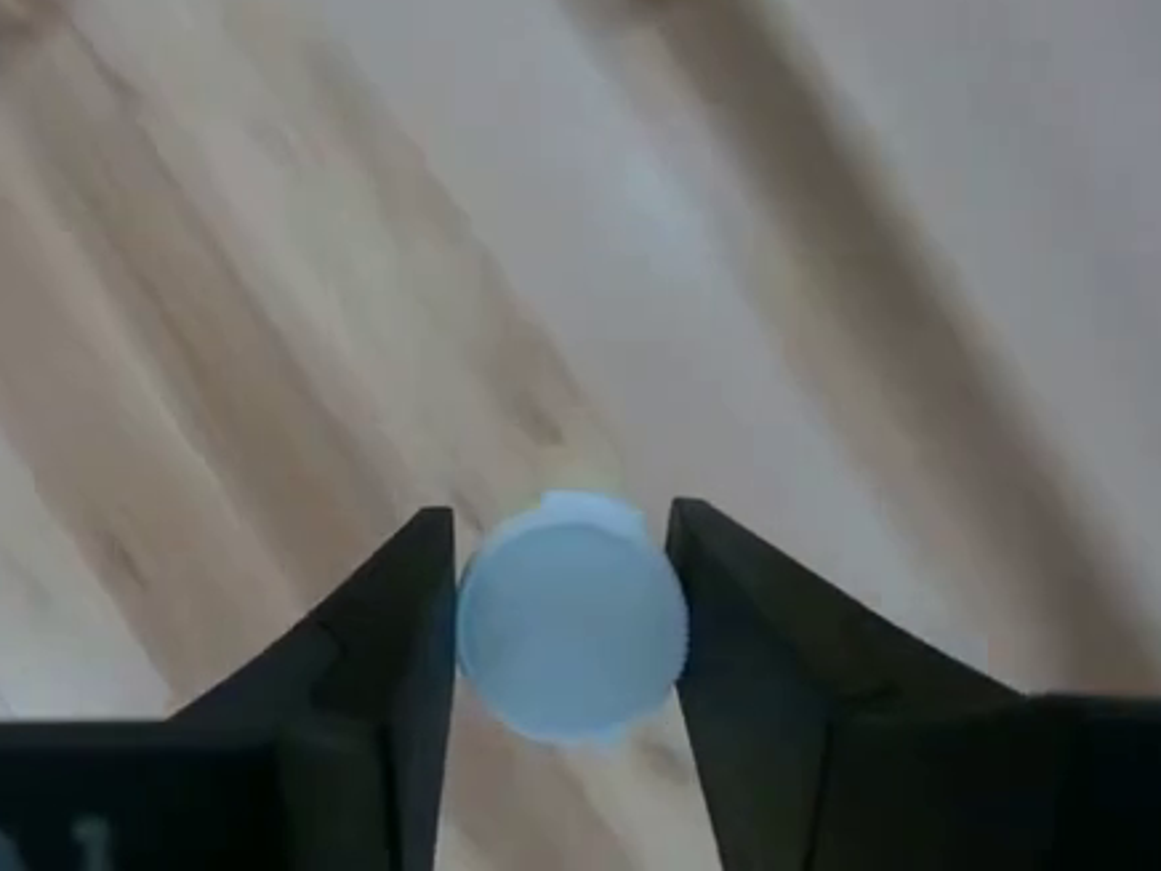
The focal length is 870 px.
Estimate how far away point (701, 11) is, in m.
0.191
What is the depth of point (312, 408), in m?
0.215
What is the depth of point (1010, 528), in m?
0.192
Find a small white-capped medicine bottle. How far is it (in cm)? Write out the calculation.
Position in the image: (573, 616)
Endpoints: (572, 491), (572, 744)
Span in the image = 744 - 491 = 253 px
Real span: about 2.7 cm
Distance = focal length * real span / span in the image = 870 * 2.7 / 253 = 9.3 cm
